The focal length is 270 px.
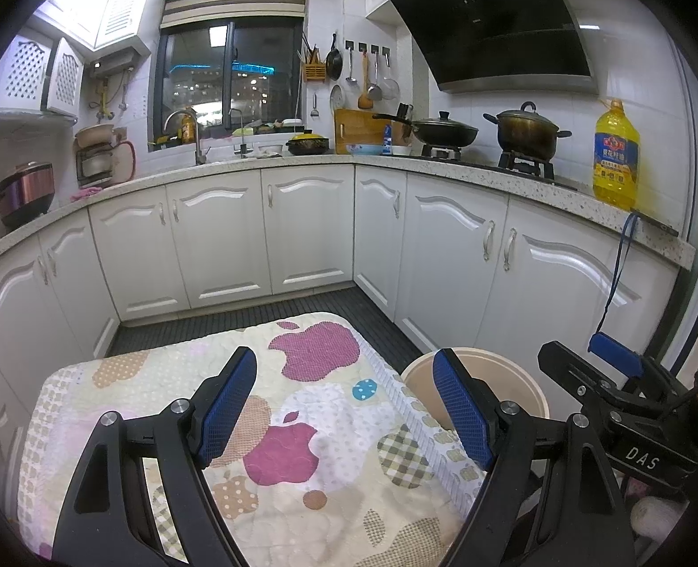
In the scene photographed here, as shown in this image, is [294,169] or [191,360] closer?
[191,360]

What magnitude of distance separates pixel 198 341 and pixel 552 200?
705 mm

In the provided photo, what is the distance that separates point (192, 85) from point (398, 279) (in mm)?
1839

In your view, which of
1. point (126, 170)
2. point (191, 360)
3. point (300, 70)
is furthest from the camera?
point (300, 70)

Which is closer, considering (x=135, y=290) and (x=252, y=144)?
(x=135, y=290)

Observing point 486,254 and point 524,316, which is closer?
point 524,316

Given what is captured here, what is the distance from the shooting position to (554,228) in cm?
45.5

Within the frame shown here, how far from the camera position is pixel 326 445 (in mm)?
247

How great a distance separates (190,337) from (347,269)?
921 mm

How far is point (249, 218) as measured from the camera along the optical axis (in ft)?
3.968

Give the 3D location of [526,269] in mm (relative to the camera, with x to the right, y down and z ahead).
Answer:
(419, -33, 547)

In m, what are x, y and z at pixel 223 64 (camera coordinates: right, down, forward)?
(-0.854, -1.508, 1.278)

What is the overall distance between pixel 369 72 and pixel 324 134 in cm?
52.4

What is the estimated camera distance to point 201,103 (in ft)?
4.419

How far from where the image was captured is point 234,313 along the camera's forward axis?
1346 mm

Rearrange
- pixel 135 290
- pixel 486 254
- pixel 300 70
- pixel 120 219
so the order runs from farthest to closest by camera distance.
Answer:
1. pixel 300 70
2. pixel 135 290
3. pixel 120 219
4. pixel 486 254

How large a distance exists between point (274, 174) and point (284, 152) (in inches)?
17.19

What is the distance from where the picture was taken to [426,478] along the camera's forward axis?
207 millimetres

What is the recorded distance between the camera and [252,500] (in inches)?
7.14

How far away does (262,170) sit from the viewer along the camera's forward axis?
3.720 ft

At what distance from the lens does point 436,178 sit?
784 mm

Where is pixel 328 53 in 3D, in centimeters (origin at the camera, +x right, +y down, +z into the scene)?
(-12.1, -145.7, 127.6)

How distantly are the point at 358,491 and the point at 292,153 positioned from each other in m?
1.663
